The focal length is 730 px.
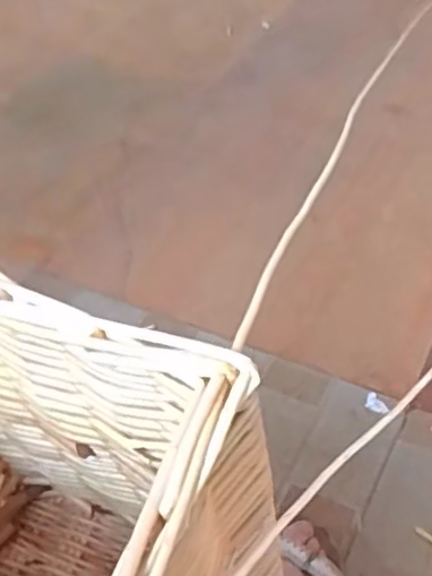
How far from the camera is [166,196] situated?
1.281 metres

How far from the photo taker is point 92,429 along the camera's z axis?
411mm

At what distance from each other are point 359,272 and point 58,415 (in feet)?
2.575

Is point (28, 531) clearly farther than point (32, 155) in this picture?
No

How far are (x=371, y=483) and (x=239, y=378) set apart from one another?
0.577 metres

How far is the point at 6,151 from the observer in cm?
137.9

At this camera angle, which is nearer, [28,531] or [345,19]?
[28,531]

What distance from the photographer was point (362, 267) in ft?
3.716

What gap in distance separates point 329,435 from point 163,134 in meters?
0.690

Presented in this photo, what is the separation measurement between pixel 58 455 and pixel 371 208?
2.671ft

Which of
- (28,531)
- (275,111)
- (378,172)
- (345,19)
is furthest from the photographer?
(345,19)

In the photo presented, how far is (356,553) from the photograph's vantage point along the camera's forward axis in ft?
2.511

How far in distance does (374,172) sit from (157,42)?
631mm

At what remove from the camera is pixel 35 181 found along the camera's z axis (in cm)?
135.4

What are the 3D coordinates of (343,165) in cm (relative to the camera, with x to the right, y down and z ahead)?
(20.2, -18.8, 117.5)

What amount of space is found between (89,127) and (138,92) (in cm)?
12.6

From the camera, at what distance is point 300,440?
2.877 ft

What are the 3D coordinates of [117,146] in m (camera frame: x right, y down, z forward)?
(-0.171, -0.243, 1.355)

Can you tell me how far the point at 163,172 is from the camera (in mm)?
1312

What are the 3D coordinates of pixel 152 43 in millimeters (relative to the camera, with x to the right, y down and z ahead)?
(-127, -495, 1614)

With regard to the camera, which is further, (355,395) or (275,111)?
(275,111)

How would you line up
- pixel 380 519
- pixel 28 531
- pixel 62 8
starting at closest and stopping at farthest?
1. pixel 28 531
2. pixel 380 519
3. pixel 62 8

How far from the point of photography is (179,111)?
1.385 meters
